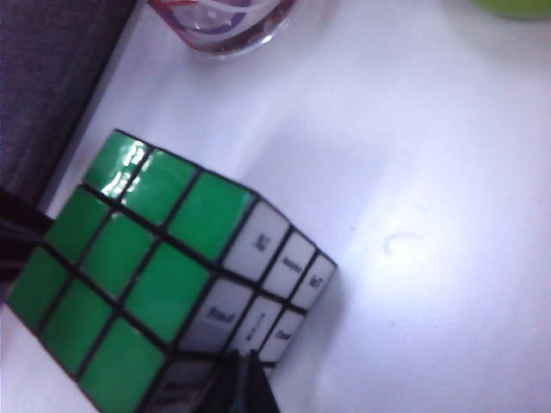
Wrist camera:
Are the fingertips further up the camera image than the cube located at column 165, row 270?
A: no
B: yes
A
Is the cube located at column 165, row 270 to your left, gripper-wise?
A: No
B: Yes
B
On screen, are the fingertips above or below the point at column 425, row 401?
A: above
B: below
A
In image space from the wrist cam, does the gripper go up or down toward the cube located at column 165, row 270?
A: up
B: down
A
